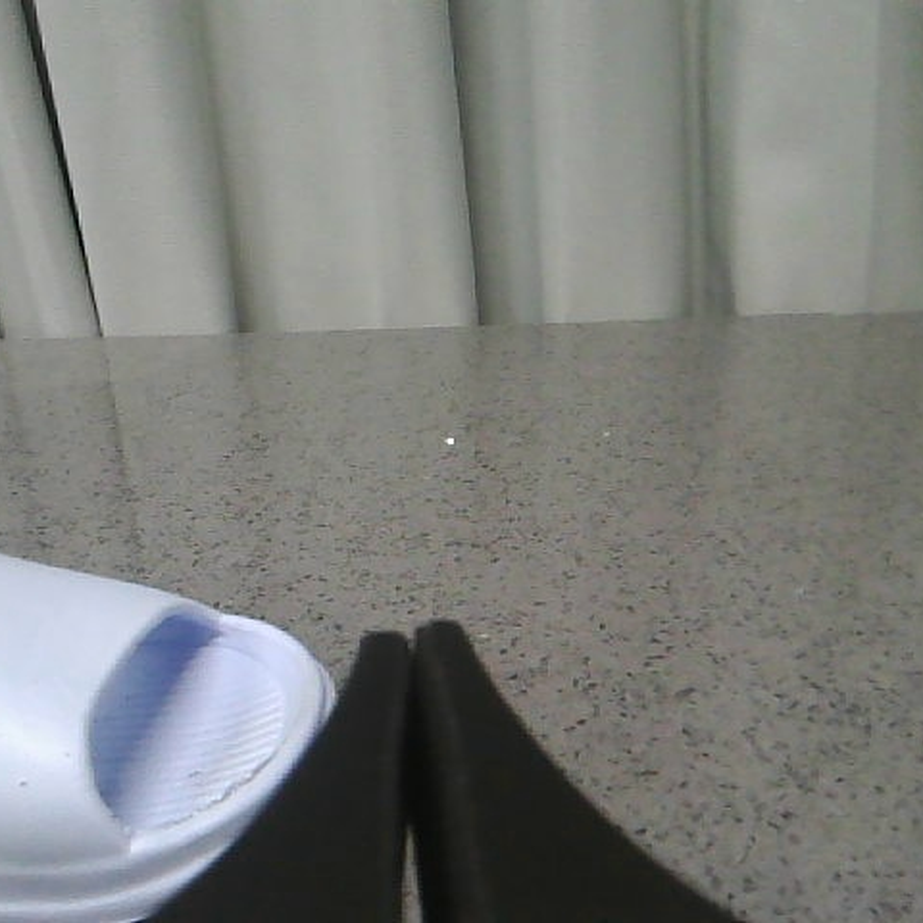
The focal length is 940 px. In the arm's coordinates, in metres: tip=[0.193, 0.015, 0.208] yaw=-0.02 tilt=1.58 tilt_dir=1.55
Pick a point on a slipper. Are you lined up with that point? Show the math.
Slipper: at (6, 731)
Spot straight below the gripper: below the picture
Gap right in the picture ≈ -0.089 m
Gap up in the picture ≈ 0.069 m
Picture right, in the arm's axes = (cos(yaw), sin(yaw)) = (cos(-0.02), sin(-0.02)) = (1.000, -0.020)
Picture up, in the arm's axes = (-sin(yaw), cos(yaw)) = (0.020, 1.000)
Move = gap right × picture right + gap up × picture up = -0.089 × (1.000, -0.020) + 0.069 × (0.020, 1.000) = (-0.088, 0.071) m
Target = tip + move = (0.193, 0.015) + (-0.088, 0.071) = (0.105, 0.086) m
Distance to move = √((-0.088)² + 0.071²) = 0.113 m
Lined up (within 0.02 m)? 0.113 ≥ 0.02, so no
